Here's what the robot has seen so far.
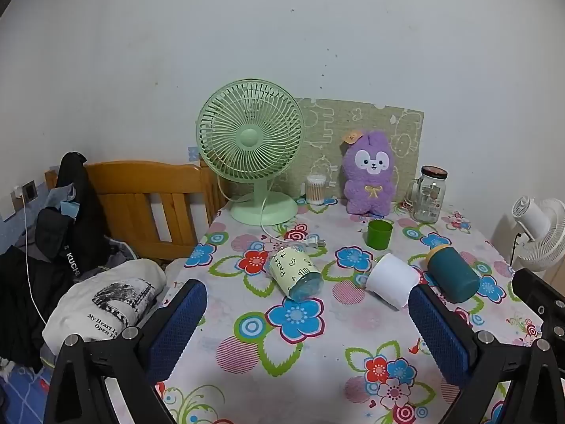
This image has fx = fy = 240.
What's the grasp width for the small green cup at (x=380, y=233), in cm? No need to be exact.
5
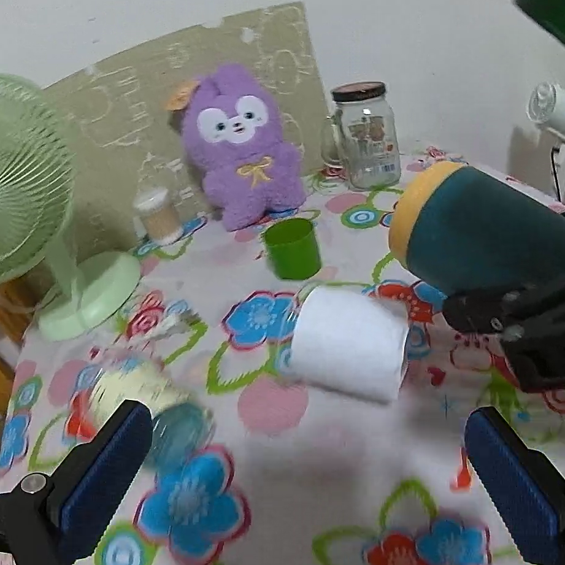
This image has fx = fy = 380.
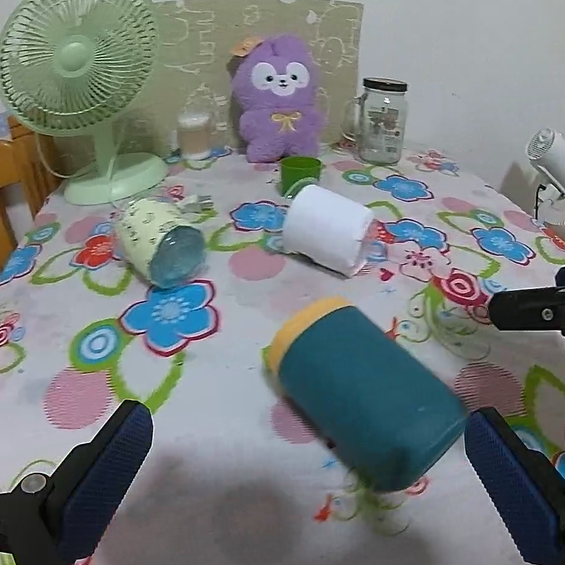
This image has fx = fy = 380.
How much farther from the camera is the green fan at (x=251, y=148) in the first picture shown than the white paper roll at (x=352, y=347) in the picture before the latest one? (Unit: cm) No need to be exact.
22
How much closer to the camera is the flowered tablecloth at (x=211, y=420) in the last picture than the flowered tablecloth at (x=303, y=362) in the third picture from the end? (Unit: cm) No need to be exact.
4
